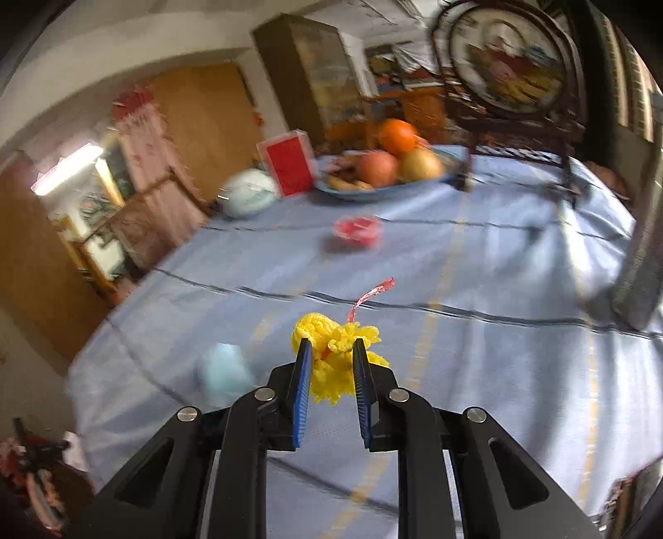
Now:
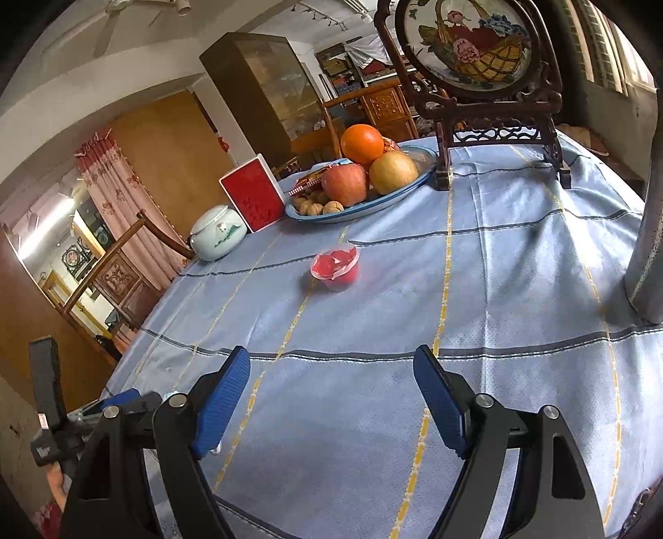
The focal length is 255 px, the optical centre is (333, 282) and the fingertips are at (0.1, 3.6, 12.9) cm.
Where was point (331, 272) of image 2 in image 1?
[352, 232]
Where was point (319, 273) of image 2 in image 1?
[340, 232]
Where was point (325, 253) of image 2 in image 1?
[348, 219]
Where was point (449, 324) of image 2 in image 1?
[446, 289]
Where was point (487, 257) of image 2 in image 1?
[489, 246]
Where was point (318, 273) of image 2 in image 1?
[339, 231]
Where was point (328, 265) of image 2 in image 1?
[350, 228]
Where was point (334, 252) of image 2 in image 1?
[357, 219]
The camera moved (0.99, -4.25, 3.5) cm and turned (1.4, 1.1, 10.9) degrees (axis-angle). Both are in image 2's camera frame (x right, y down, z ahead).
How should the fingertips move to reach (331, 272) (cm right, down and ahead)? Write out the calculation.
Same point in image 1: (352, 232)
Lens distortion: small
With the camera's turn undone = (352, 232) rotated by (-1.4, -1.1, -10.9) degrees = (338, 236)
Shift in y = 236 − 272 = -36 px
Pixels from centre = 236 − 282 = -46 px
Depth = (focal length × move down − pixels from centre × move ahead) ÷ shift = (255 × (-4.25) − (-46) × 3.5) ÷ (-36) = (-1083.75 − (-161)) ÷ (-36) = -922.75 ÷ (-36) = 25.6 cm
Right of the camera = (x − centre x) × depth ÷ focal length = (331 − 333) × 25.6 ÷ 255 = -0.2 cm
Down from the camera = (y − centre y) × depth ÷ focal length = (272 − 282) × 25.6 ÷ 255 = -1.0 cm
From the fingertips = (right, down, depth) − fingertips = (-0.2, -1.0, 25.6) − (0.1, 3.6, 12.9) = (-0.3, -4.6, 12.7) cm
Would closing now pinch that exact spot? no
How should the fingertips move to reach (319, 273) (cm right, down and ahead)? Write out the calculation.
Same point in image 1: (340, 232)
Lens distortion: small
With the camera's turn undone = (340, 232) rotated by (-1.4, -1.1, -10.9) degrees = (326, 238)
Shift in y = 238 − 273 = -35 px
Pixels from centre = 238 − 282 = -44 px
Depth = (focal length × move down − pixels from centre × move ahead) ÷ shift = (255 × (-4.25) − (-44) × 3.5) ÷ (-35) = (-1083.75 − (-154)) ÷ (-35) = -929.75 ÷ (-35) = 26.6 cm
Right of the camera = (x − centre x) × depth ÷ focal length = (319 − 333) × 26.6 ÷ 255 = -1.5 cm
Down from the camera = (y − centre y) × depth ÷ focal length = (273 − 282) × 26.6 ÷ 255 = -0.9 cm
From the fingertips = (right, down, depth) − fingertips = (-1.5, -0.9, 26.6) − (0.1, 3.6, 12.9) = (-1.6, -4.5, 13.7) cm
Would closing now pinch that exact spot? no
